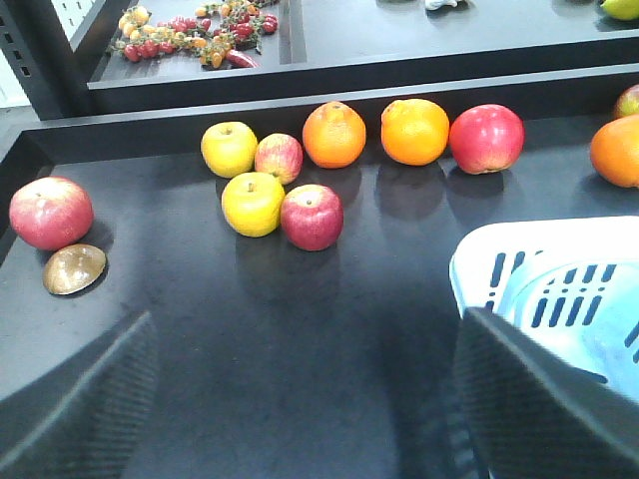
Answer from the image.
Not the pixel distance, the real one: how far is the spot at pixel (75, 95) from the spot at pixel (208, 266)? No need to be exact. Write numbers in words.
Three hundred eighty-three millimetres.
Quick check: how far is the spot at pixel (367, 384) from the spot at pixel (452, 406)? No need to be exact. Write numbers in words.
Seventy-nine millimetres.
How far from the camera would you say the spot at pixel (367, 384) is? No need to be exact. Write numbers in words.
Four hundred eighty-two millimetres.
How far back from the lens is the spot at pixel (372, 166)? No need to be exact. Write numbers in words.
Seven hundred twenty-six millimetres.
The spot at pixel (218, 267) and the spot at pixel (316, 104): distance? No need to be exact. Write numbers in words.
Two hundred ninety millimetres.
